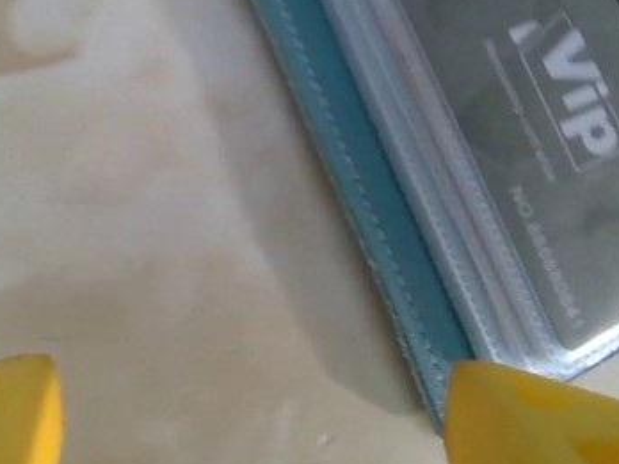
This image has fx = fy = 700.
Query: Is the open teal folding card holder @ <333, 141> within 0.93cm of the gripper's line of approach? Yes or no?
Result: no
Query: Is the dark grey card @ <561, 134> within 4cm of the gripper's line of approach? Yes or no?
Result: no
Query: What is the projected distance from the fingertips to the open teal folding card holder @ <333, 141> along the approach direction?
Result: around 4.6cm
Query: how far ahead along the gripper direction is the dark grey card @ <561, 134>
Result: around 5.2cm
